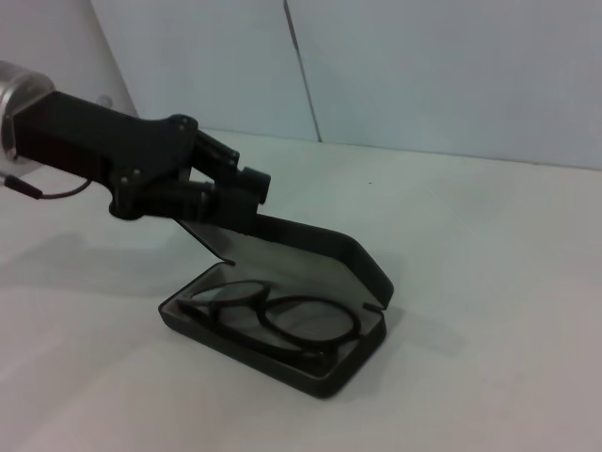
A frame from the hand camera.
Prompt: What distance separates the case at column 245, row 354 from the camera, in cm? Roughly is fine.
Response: 37

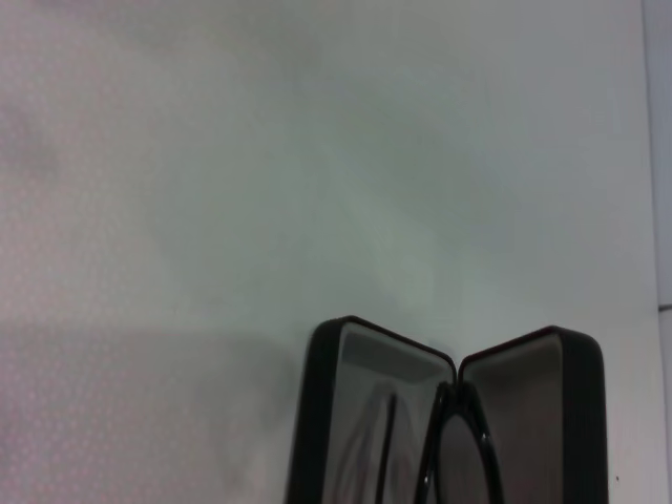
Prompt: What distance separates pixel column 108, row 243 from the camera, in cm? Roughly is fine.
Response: 18

